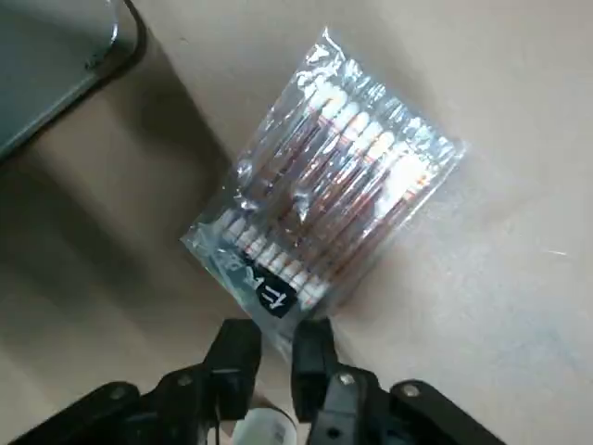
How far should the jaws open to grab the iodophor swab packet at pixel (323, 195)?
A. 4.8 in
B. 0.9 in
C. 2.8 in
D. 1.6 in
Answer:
C. 2.8 in
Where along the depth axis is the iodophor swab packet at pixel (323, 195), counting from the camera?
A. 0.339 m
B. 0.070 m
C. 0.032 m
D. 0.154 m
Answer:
D. 0.154 m
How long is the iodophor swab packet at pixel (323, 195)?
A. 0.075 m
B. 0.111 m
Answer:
B. 0.111 m
